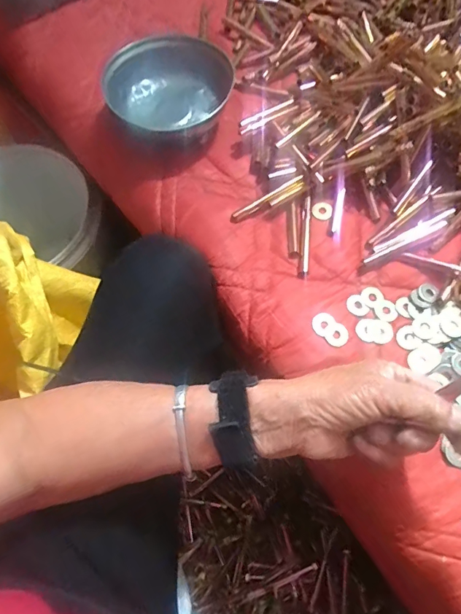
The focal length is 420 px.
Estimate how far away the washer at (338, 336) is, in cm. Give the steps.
Opposite edges: (336, 322), (336, 347)
Physical span: about 2.3 cm
Span in the image = 347 - 322 = 25 px
Depth = focal length * physical span / span in the image = 420 * 2.3 / 25 = 38.6 cm
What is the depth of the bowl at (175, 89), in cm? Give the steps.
Opposite edges: (101, 84), (234, 84)
Physical span: about 14.9 cm
Span in the image = 234 - 101 = 133 px
Depth = focal length * physical span / span in the image = 420 * 14.9 / 133 = 47.1 cm
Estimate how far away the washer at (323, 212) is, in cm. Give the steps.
Opposite edges: (311, 211), (332, 211)
Physical span: about 2.2 cm
Span in the image = 332 - 311 = 21 px
Depth = focal length * physical span / span in the image = 420 * 2.2 / 21 = 44.0 cm
